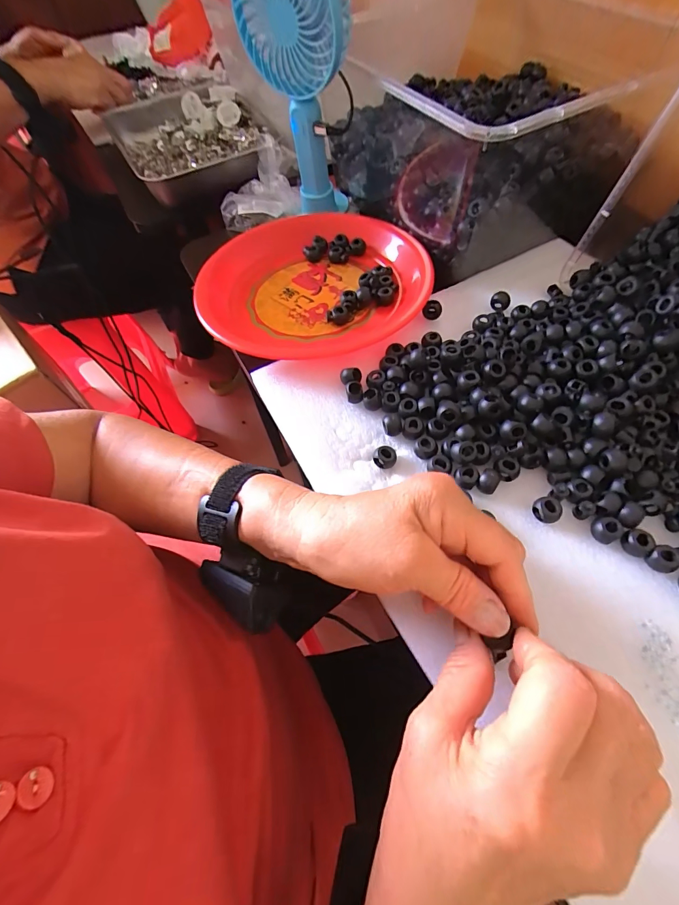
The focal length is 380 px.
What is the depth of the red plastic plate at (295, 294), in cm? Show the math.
Endpoints: (194, 303), (434, 273)
Real size ≈ 24.3 cm
Size in pixels = √((434 - 194)² + (303 - 273)²) = 242 px
Depth = focal length × real size / size in pixels = 380 × 24.3 / 242 = 38.2 cm
